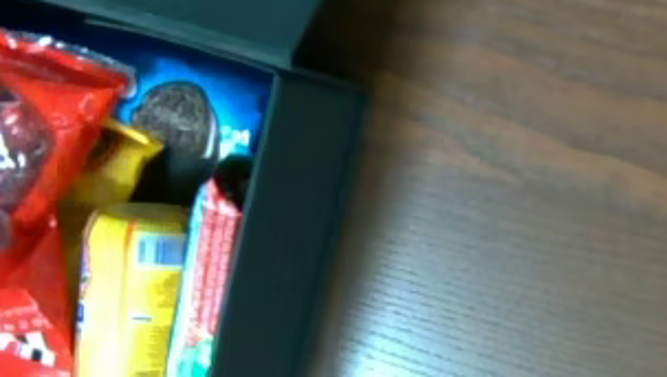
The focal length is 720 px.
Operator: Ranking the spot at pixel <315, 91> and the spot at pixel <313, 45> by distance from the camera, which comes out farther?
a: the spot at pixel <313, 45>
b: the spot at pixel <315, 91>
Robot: a
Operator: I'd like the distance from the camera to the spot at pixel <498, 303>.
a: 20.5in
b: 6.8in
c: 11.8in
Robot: c
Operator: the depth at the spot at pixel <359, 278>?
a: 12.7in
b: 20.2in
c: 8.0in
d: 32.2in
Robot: a
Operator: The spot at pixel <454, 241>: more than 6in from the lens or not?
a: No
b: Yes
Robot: b
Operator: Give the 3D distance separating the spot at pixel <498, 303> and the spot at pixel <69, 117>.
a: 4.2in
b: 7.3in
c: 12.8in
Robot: b
